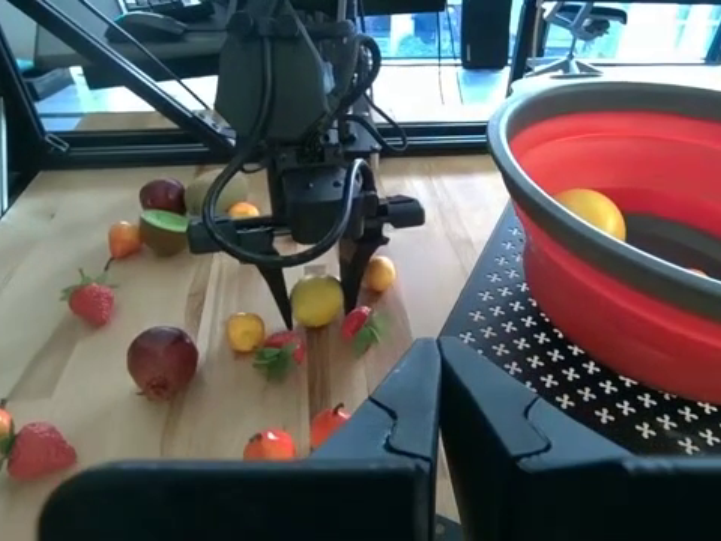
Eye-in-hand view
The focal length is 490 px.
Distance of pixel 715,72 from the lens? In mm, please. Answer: Roughly 3311 millimetres
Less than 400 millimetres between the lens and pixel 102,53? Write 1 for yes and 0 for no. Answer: 0
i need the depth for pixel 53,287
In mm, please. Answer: Roughly 457 millimetres
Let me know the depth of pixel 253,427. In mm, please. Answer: Roughly 343 millimetres
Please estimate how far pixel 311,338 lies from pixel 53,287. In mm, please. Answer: Roughly 245 millimetres
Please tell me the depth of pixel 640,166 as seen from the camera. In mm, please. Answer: Roughly 265 millimetres
